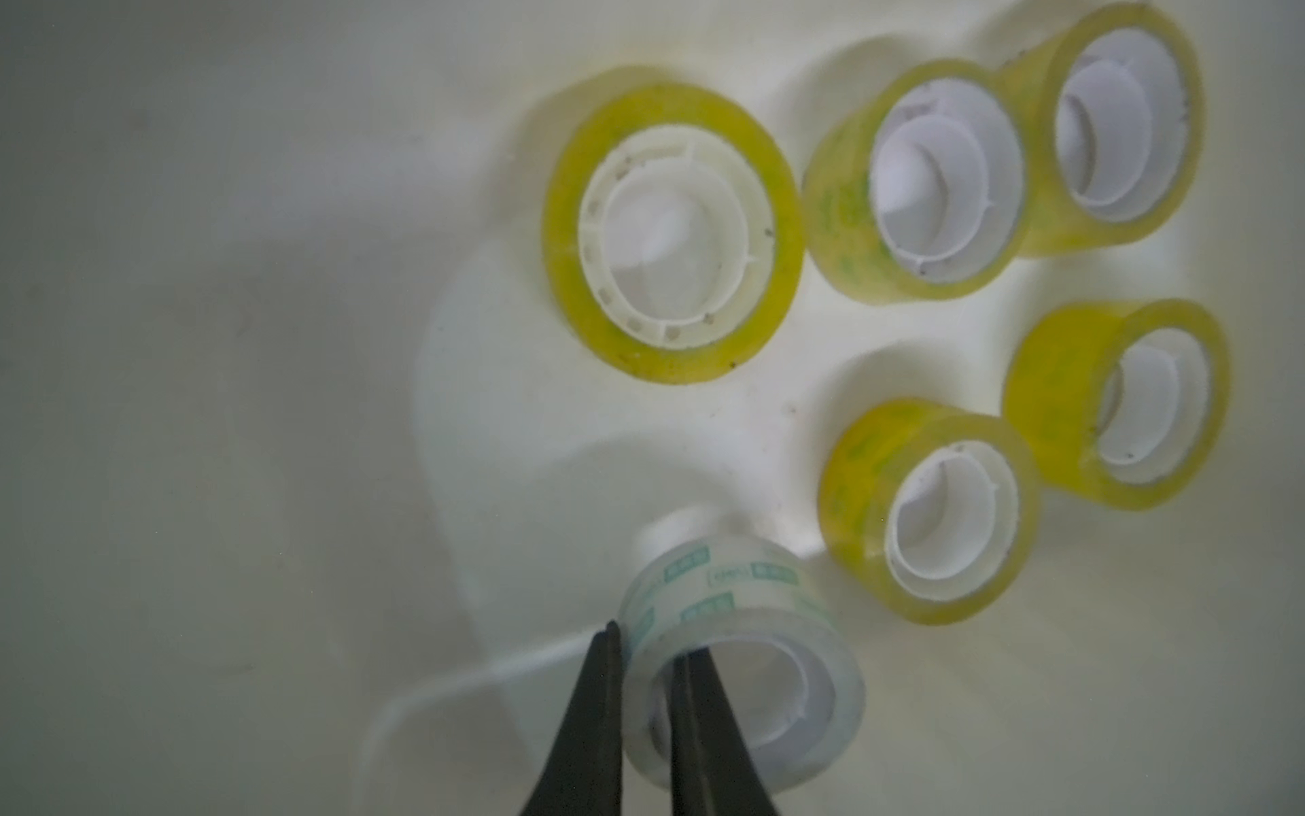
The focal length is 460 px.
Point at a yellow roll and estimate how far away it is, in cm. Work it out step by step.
Pixel: (931, 505)
Opposite edges: (819, 486), (1033, 538)
Size in the image = √((1033 − 819)² + (538 − 486)²) = 220 px
Real size ≈ 5.2 cm
Depth = focal length × real size ÷ size in the image = 460 × 5.2 ÷ 220 = 10.9 cm
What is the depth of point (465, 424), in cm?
9.3
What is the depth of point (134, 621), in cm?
8.8
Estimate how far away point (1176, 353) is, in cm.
11.3
